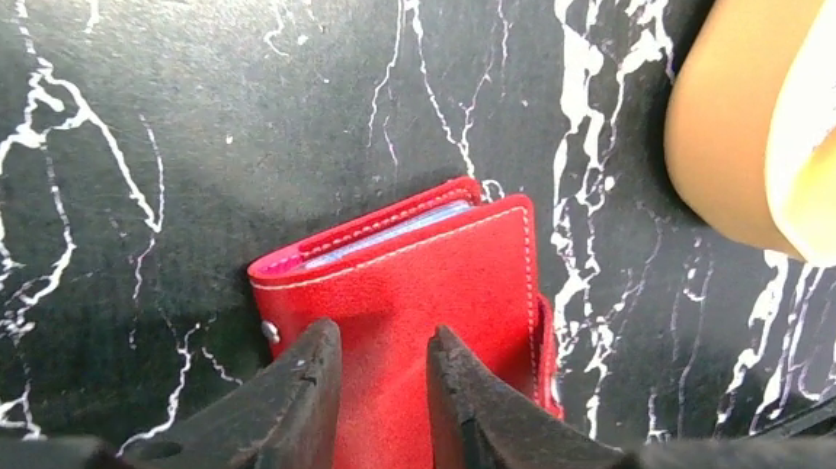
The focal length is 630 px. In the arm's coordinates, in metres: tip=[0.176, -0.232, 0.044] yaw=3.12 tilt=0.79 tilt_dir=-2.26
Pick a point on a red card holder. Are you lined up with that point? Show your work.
Red card holder: at (449, 273)
Going straight down, the gripper lands at: (360, 324)
Gap right in the picture ≈ 0.025 m
Gap up in the picture ≈ 0.010 m
Picture right, in the arm's axes = (cos(yaw), sin(yaw)) = (cos(3.12), sin(3.12)) = (-1.000, 0.022)
Picture up, in the arm's axes = (-sin(yaw), cos(yaw)) = (-0.022, -1.000)
Move = gap right * picture right + gap up * picture up = 0.025 * (-1.000, 0.022) + 0.010 * (-0.022, -1.000) = (-0.025, -0.009) m
New position = tip + move = (0.176, -0.232) + (-0.025, -0.009) = (0.151, -0.241) m
Length of the move = sqrt((-0.025)^2 + (-0.009)^2) = 0.027 m
Lined up (within 0.02 m)? 0.027 >= 0.02, so no
